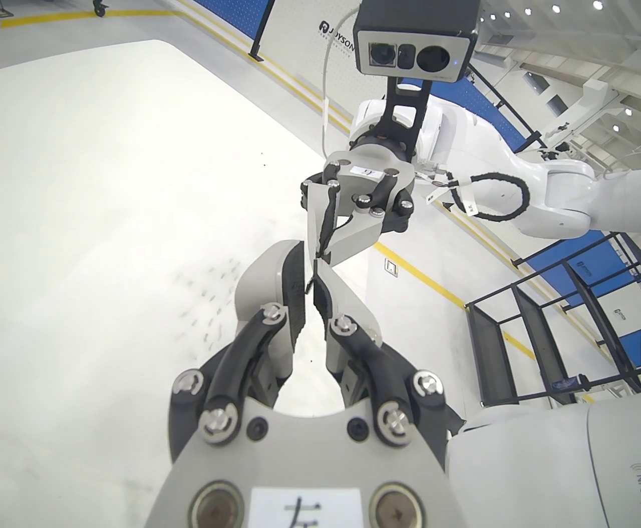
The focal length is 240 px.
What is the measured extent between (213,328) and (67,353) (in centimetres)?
11.2

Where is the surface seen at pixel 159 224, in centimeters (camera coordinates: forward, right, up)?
(26.3, -17.0, 4.6)

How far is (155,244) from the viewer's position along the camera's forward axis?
24.9 cm

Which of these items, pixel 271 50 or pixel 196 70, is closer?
pixel 196 70

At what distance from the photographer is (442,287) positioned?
2.10m

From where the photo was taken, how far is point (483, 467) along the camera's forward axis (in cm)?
30.6

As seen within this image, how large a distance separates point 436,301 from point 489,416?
1.71 m

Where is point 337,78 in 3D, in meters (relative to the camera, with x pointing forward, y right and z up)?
(2.424, 0.278, 1.956)

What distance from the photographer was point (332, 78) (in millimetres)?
2433

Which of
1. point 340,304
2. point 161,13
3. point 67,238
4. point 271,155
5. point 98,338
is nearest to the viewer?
point 340,304

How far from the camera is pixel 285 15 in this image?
6.902 feet

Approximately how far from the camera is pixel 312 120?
244.4 cm

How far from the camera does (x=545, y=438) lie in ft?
0.91

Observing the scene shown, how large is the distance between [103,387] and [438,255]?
2.65 metres

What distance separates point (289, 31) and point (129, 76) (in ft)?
8.88

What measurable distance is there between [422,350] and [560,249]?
3.32m

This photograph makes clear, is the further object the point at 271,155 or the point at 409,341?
the point at 409,341

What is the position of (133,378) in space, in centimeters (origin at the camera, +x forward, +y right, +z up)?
(18.6, -14.3, -9.2)

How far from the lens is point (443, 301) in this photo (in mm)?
1983

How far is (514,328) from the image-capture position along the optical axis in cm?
250.6

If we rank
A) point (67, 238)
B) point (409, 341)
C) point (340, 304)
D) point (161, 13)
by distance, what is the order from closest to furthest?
point (340, 304) → point (67, 238) → point (409, 341) → point (161, 13)

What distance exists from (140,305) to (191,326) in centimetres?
4.8

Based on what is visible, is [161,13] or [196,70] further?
[161,13]
